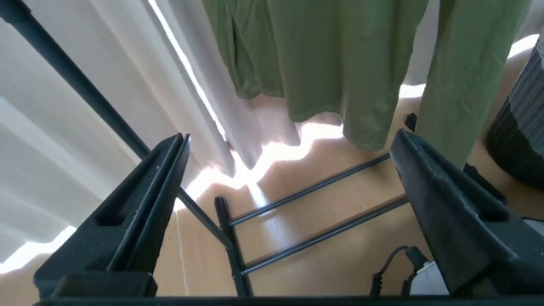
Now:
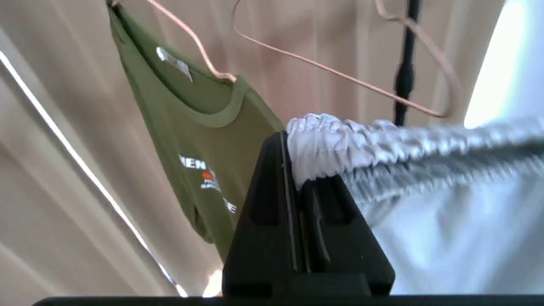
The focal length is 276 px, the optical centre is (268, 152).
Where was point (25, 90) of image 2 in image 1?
out of view
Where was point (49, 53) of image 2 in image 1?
out of view
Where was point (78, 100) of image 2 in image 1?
out of view
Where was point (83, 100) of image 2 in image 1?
out of view
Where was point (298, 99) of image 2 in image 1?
out of view
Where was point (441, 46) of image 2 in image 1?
out of view
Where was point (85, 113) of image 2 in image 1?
out of view
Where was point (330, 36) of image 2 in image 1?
out of view
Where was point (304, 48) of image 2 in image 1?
out of view
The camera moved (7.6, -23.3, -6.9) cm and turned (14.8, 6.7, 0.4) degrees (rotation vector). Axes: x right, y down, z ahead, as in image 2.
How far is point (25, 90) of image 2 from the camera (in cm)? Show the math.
Match in image 1: out of view, so can't triangulate
Estimated depth ≈ 45.1 cm
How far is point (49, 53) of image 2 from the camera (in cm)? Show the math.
Match in image 1: out of view, so can't triangulate
Estimated depth ≈ 44.3 cm
